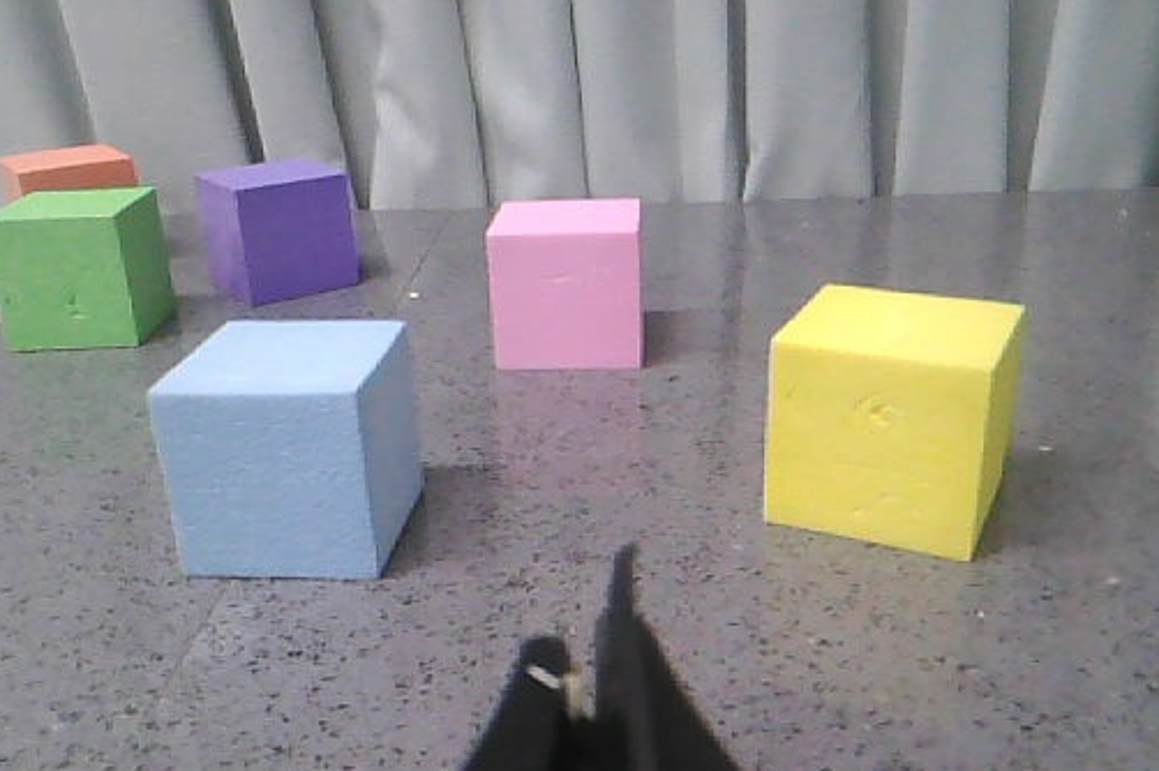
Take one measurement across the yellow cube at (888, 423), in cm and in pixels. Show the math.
Real span ≈ 7.9 cm
Edge pixels: (876, 542), (902, 292)
Span in pixels = √((902 − 876)² + (542 − 292)²) = 251 px
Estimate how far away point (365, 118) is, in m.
0.773
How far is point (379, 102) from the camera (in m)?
0.760
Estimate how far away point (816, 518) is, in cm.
34.3
